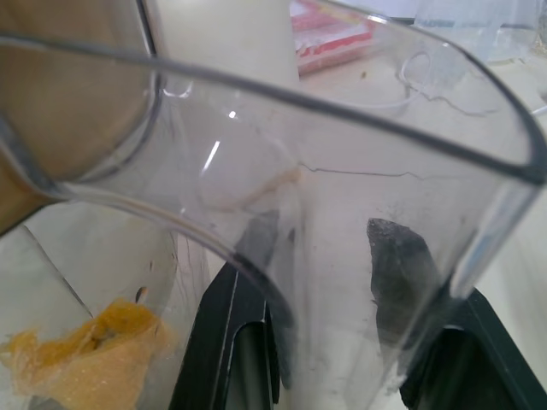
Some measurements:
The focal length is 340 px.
1. Estimate the distance from the camera to pixel (489, 312). Use millimeters.
67
2. Could you check which is nearer to the camera, pixel (476, 319) or pixel (350, 69)?
pixel (476, 319)
3. Between pixel (350, 69) and pixel (258, 311), how far is it in millimeters?
311
4. depth of pixel (265, 316)
Use millimeters.
65
